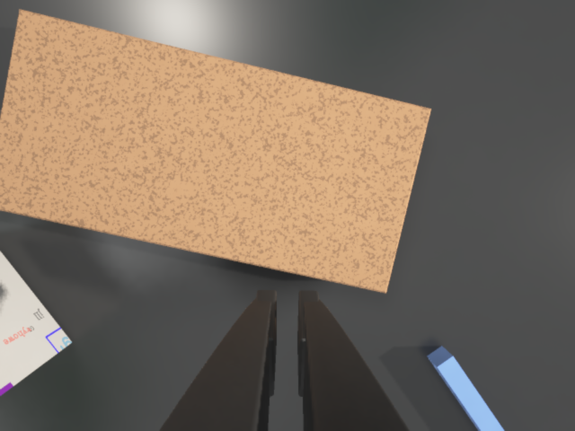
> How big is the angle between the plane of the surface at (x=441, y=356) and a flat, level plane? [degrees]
90
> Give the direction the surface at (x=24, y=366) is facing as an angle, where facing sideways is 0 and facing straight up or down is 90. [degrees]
0
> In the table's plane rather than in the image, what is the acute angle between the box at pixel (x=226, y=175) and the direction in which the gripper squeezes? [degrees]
12
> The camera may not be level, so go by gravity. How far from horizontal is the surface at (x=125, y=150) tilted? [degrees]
0
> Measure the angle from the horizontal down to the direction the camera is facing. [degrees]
86
